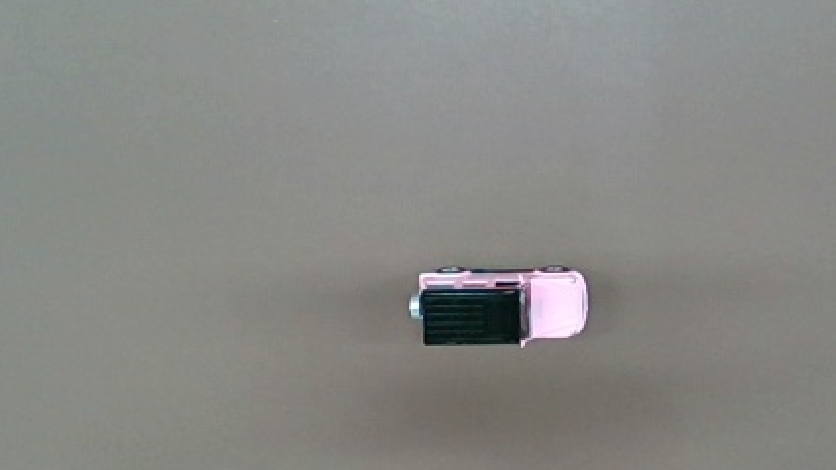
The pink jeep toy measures 5.7 centimetres across.
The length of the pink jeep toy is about 13.1 centimetres.
